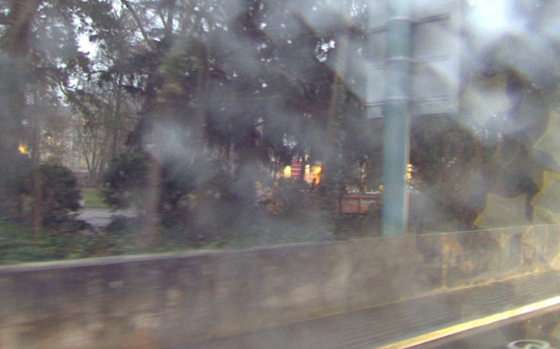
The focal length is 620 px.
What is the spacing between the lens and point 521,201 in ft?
52.2

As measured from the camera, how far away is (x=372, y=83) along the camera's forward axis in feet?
30.8

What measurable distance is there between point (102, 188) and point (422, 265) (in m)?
8.74

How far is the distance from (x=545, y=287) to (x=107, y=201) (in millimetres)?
9268

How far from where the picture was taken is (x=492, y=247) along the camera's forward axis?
959cm

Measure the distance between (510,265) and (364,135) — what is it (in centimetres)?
589

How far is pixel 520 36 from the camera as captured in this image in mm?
14898

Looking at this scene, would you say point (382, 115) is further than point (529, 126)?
No

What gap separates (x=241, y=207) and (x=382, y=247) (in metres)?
9.22

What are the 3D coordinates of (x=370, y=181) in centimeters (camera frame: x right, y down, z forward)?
(154, 12, 1102)

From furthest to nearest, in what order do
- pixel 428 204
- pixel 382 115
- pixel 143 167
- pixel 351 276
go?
pixel 143 167, pixel 428 204, pixel 382 115, pixel 351 276

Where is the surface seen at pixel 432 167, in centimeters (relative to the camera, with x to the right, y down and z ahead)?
(299, -14, 1286)

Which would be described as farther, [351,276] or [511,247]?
[511,247]

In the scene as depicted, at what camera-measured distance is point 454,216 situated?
39.4ft

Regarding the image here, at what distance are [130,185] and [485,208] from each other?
7589mm

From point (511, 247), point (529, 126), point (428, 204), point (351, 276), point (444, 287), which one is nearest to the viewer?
point (351, 276)

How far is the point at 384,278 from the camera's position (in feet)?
24.7

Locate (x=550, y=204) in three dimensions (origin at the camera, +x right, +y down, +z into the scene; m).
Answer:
(6.47, 0.72, 15.99)

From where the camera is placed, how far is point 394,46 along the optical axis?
8.75 m

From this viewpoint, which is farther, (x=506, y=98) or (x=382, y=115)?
(x=506, y=98)

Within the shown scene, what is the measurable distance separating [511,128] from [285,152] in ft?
20.2

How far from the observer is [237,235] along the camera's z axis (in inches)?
468

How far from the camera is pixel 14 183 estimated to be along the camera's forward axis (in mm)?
12090
